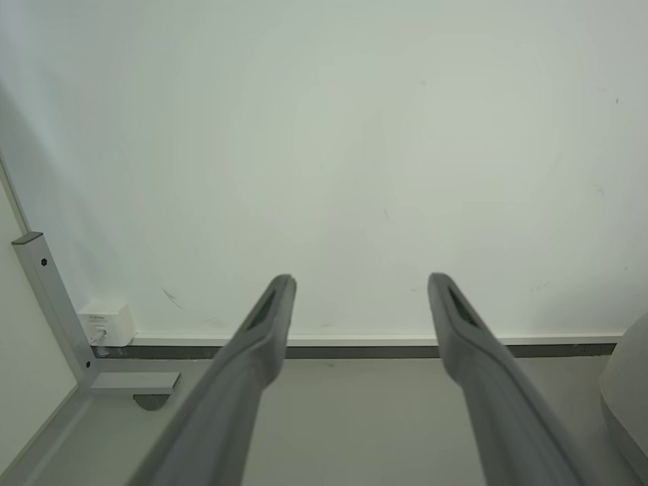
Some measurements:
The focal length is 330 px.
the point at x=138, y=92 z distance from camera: 58 cm
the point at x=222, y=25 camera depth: 54 cm
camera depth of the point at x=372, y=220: 65 cm
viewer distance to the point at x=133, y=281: 74 cm
